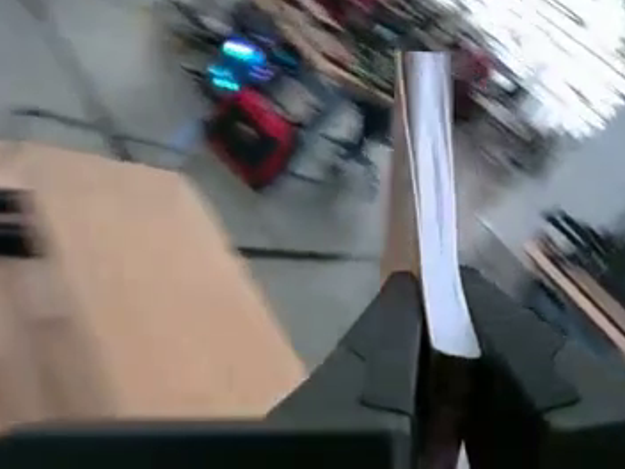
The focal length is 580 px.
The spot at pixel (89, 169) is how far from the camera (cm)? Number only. 57.3
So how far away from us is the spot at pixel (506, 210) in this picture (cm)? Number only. 387.3
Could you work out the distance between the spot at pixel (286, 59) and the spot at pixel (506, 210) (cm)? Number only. 177.9
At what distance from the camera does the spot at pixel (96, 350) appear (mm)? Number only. 419
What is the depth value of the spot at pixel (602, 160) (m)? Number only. 3.531
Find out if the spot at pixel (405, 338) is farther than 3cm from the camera yes
